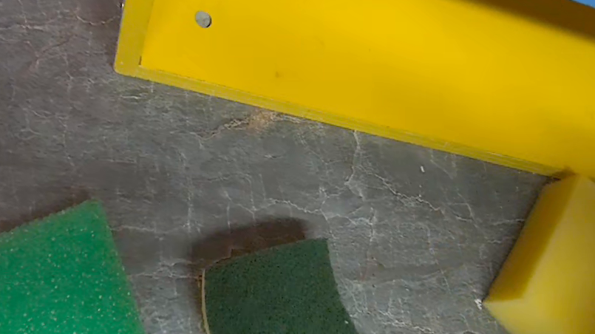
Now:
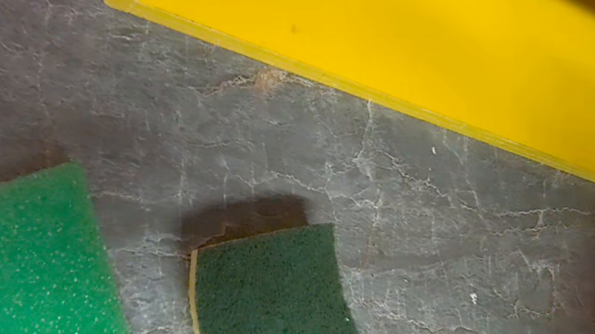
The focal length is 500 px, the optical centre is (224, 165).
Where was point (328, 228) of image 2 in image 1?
[322, 242]
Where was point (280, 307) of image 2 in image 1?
[282, 312]
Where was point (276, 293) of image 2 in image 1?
[277, 301]
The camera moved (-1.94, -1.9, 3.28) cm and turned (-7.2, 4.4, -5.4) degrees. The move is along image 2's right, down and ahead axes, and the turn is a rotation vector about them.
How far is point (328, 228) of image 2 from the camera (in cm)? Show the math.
In image 1: (322, 242)
Lens distortion: small
Without the rotation = (322, 242) rotated by (7.2, -4.4, 5.4) degrees = (277, 185)
Shift in x = 277 − 328 = -51 px
Pixels from centre = 277 − 224 = 53 px
Depth = (focal length × move right − pixels from centre × move ahead) ÷ shift = (500 × (-1.94) − 53 × 3.28) ÷ (-51) = (-970 − 173.84) ÷ (-51) = -1143.84 ÷ (-51) = 22.4 cm
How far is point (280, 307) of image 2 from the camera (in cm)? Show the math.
In image 1: (282, 312)
Lens distortion: small, but non-square pixels can throw off triangulation
Depth ≈ 20.7 cm
